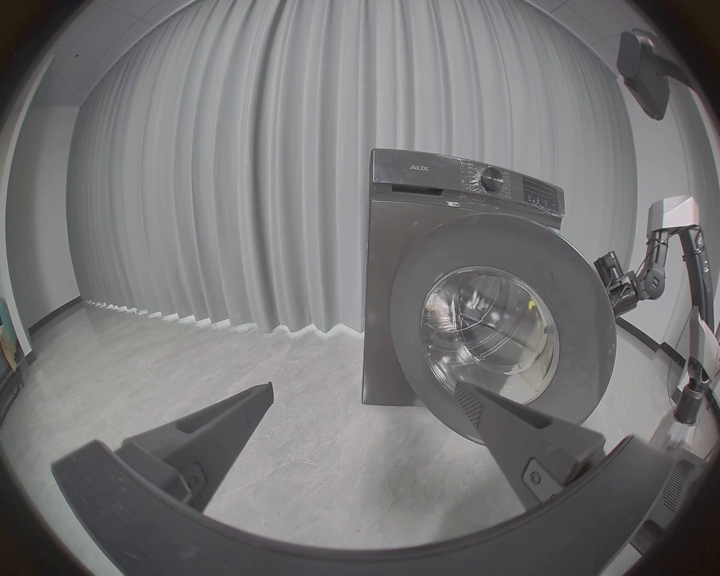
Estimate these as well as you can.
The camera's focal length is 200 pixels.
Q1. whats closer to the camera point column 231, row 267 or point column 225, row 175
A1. Point column 225, row 175

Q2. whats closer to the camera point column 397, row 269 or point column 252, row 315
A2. Point column 397, row 269

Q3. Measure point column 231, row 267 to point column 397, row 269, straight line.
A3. Roughly 1009mm

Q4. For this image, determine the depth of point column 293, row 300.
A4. Roughly 1092mm

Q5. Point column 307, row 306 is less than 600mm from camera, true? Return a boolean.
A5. False

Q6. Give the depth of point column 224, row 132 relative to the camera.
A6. Roughly 747mm

